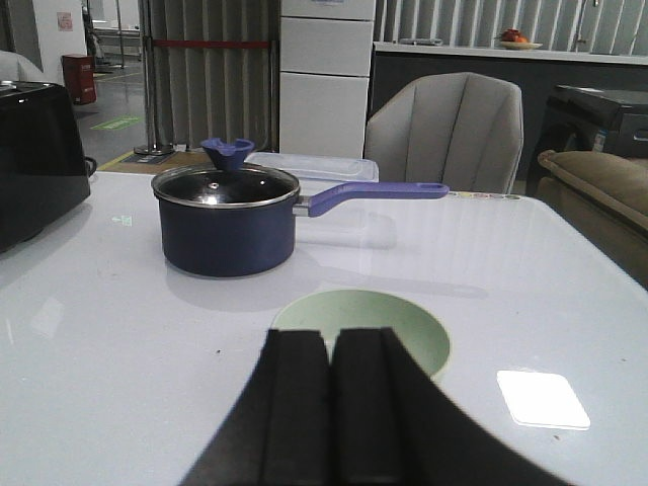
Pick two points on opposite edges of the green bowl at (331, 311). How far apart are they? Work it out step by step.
Real size ≈ 13.3 cm
Opposite edges: (283, 309), (449, 343)
Apparent size = √((449 − 283)² + (343 − 309)²) = 169 px
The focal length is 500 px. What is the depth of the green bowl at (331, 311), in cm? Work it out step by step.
Distance = focal length × real size ÷ apparent size = 500 × 13.3 ÷ 169 = 39.3 cm
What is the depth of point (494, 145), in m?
1.491
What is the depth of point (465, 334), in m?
0.483
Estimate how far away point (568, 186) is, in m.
1.556
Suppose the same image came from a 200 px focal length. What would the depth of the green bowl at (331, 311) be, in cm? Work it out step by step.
Distance = focal length × real size ÷ apparent size = 200 × 13.3 ÷ 169 = 15.7 cm
